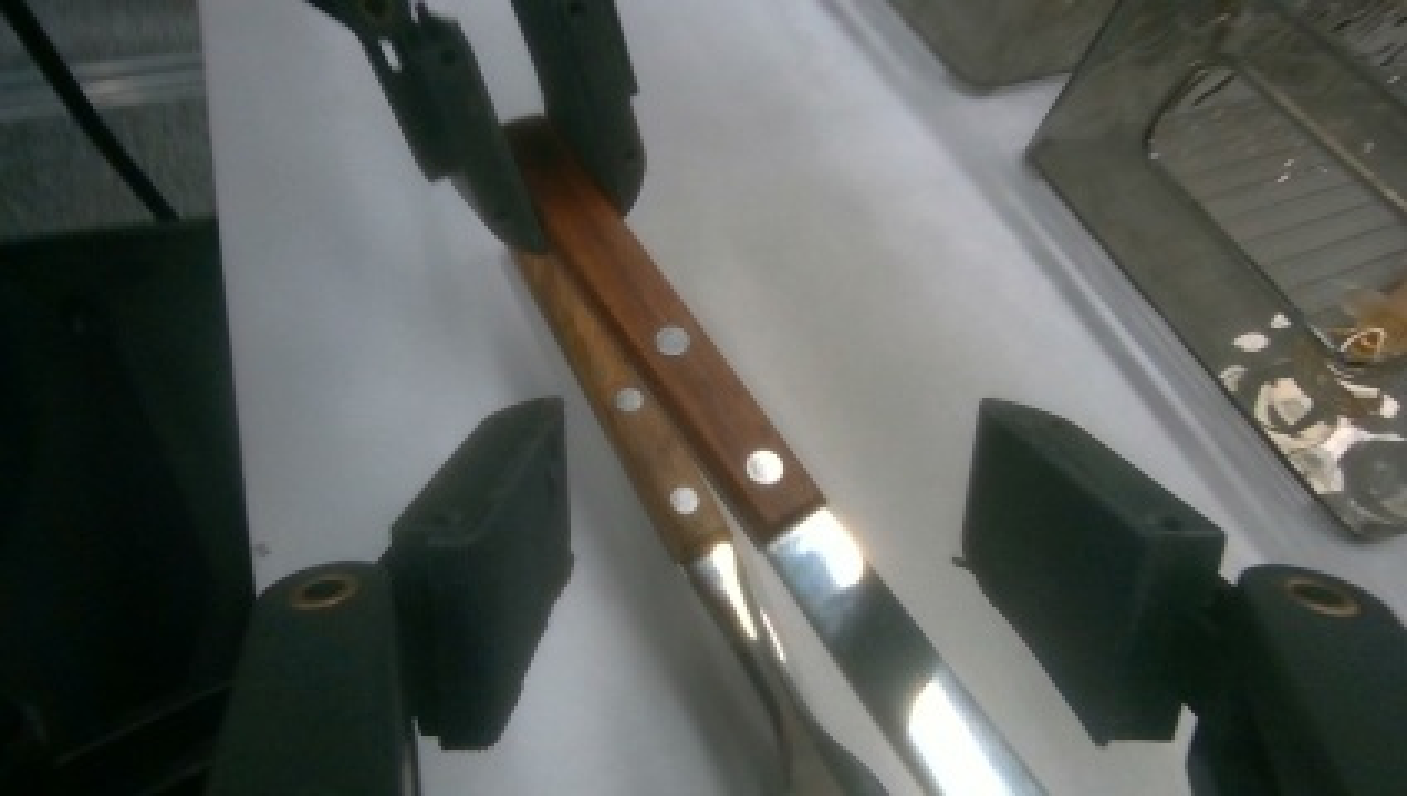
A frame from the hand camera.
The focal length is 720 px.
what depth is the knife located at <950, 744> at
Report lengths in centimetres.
8.3

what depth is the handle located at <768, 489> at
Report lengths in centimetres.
9.3

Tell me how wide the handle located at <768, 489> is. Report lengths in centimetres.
1.2

